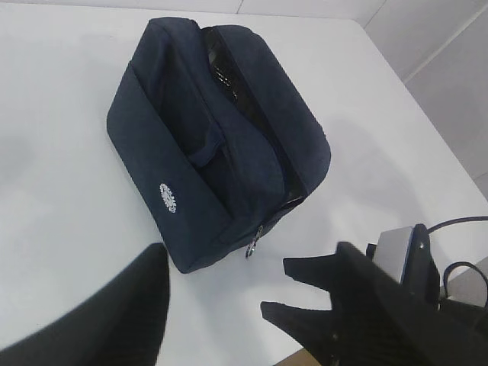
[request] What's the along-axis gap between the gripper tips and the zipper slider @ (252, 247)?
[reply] 271 mm
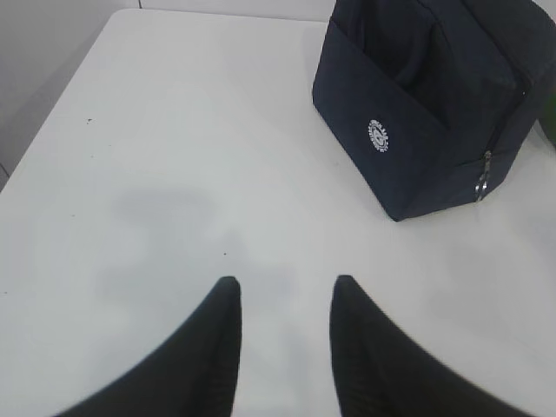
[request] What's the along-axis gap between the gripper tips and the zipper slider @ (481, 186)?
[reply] 235 mm
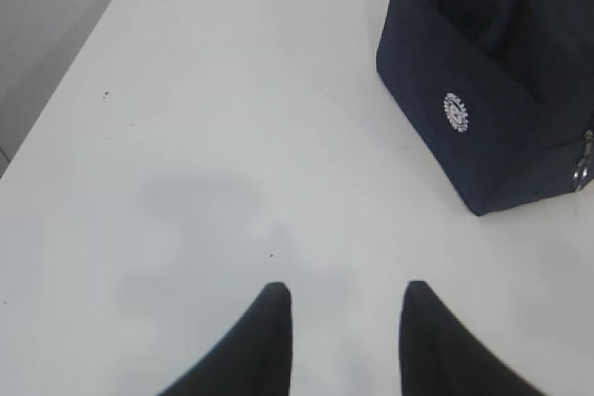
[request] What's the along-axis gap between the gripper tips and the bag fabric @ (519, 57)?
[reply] 211 mm
